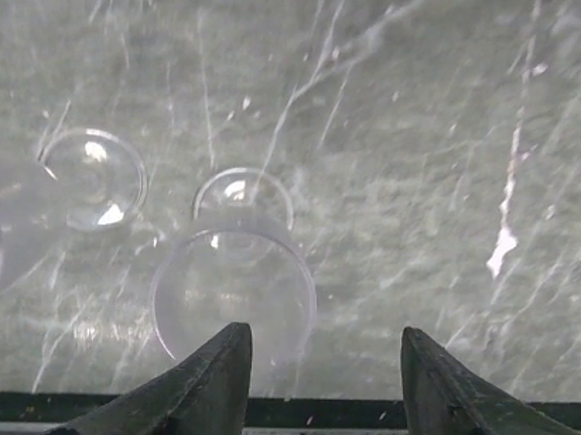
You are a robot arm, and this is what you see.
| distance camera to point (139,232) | 38.3 cm |
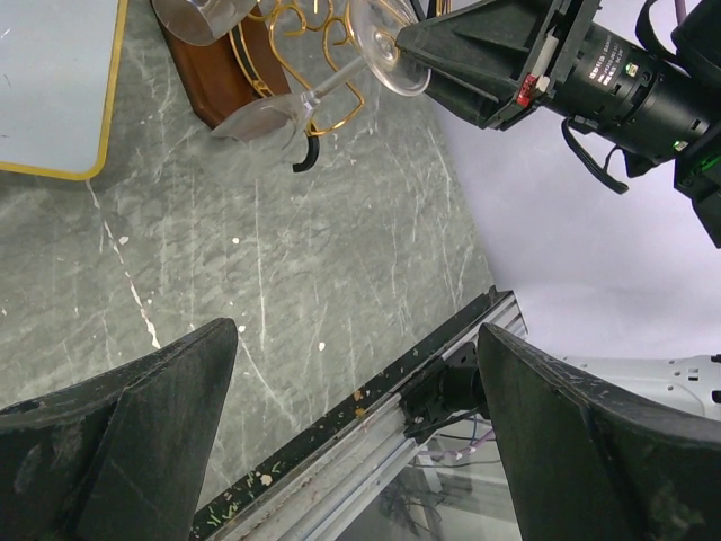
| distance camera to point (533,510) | 9.8 cm |
